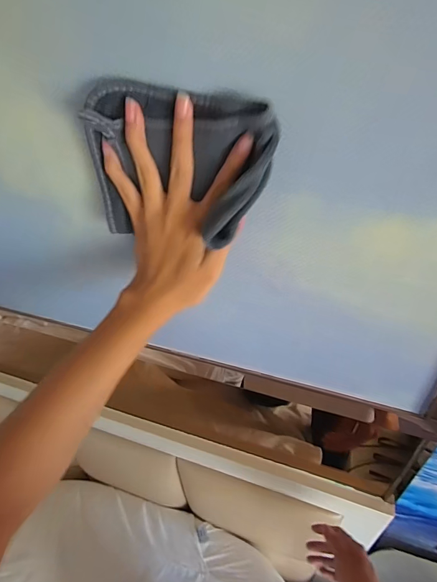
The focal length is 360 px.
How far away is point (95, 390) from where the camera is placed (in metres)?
0.33

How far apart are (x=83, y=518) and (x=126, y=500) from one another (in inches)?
3.65

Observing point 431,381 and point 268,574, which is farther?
point 268,574

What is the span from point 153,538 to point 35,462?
573 mm

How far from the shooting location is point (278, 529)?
0.74m

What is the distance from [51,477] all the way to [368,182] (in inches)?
14.08

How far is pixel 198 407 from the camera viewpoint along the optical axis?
105.2 cm

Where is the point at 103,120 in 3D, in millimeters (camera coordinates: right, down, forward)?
(-87, -130, 276)

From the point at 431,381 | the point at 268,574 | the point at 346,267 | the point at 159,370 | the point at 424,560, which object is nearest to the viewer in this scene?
the point at 346,267

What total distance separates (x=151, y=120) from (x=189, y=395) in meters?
0.93

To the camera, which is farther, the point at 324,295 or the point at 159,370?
the point at 159,370

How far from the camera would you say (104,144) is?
0.30 metres

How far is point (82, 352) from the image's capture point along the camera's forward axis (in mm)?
329

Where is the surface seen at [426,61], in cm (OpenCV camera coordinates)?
(12.8, -14.2, 22.5)

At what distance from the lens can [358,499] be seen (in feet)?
1.87

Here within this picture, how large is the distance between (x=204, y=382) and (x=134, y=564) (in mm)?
519

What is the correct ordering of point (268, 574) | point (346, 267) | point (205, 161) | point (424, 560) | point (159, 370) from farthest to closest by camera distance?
point (159, 370)
point (424, 560)
point (268, 574)
point (346, 267)
point (205, 161)

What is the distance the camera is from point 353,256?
0.30 meters

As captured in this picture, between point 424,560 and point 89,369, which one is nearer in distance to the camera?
point 89,369

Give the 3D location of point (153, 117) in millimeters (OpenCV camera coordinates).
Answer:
(-49, -131, 274)

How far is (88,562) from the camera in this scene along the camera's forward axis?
28.98 inches

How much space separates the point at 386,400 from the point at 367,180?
0.25m

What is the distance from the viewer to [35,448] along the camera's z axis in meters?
0.31
